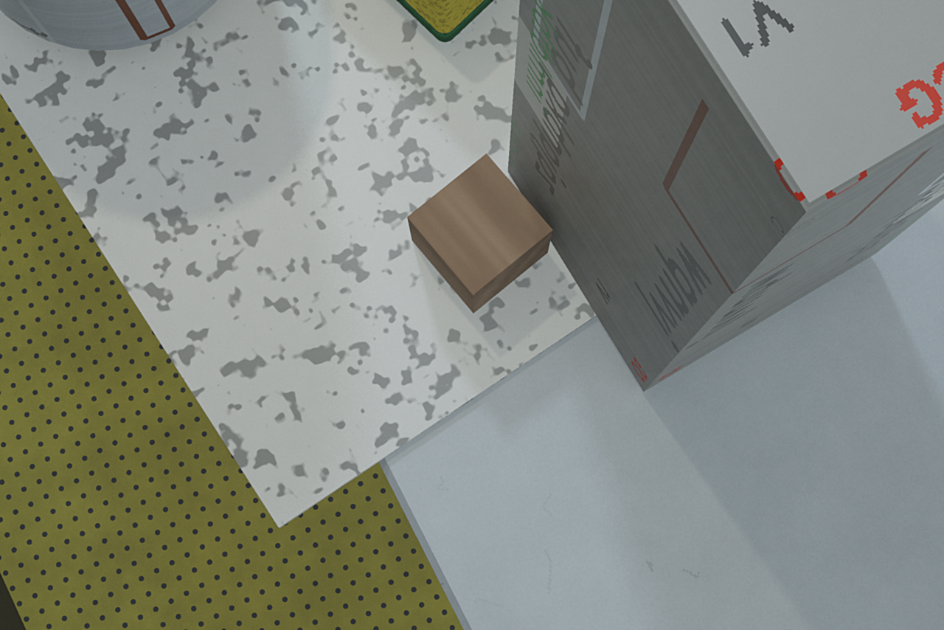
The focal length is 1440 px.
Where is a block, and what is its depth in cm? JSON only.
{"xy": [479, 233], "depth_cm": 36.8}
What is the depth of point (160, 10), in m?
0.38
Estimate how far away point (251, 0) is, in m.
0.41
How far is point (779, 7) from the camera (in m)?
0.20
